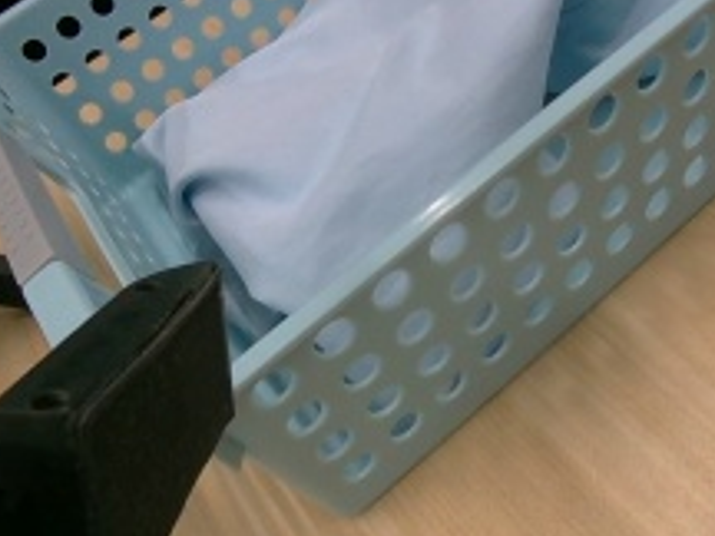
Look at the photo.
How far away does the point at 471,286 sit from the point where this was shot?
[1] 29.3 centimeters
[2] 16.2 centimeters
[2]

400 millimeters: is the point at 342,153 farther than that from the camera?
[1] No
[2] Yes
[1]

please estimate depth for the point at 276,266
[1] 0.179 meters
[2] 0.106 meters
[1]

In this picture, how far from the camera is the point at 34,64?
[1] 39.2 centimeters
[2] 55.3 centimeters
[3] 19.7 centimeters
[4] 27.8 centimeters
[4]

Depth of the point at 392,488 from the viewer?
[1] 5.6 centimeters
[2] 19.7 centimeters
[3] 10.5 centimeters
[2]

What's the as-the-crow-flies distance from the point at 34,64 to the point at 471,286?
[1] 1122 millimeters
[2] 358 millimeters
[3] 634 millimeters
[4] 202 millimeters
[4]

